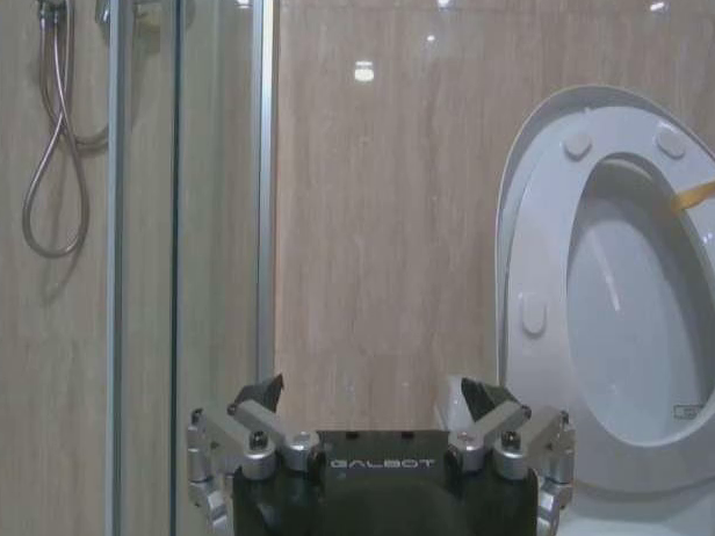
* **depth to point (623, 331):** 53.8 centimeters.
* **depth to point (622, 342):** 53.5 centimeters.
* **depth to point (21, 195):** 80.2 centimeters.
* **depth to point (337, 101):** 79.3 centimeters.
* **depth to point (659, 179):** 51.8 centimeters.
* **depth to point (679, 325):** 52.8 centimeters.
